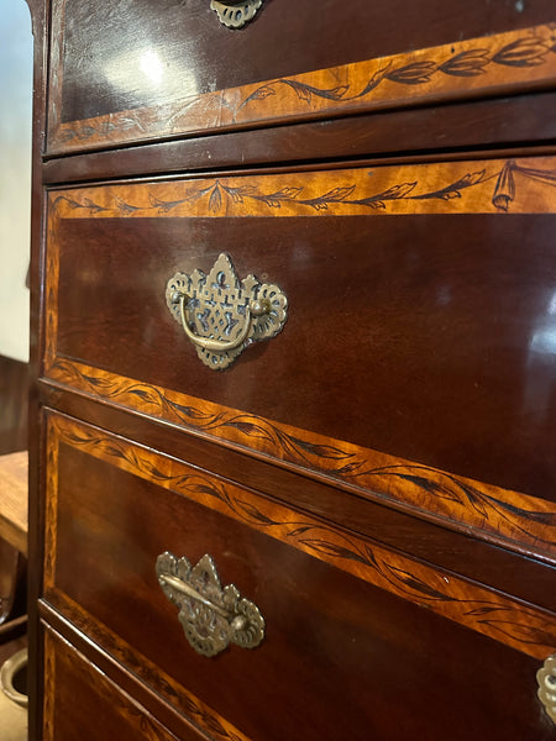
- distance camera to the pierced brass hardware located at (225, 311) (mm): 585
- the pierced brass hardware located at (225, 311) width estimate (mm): 95
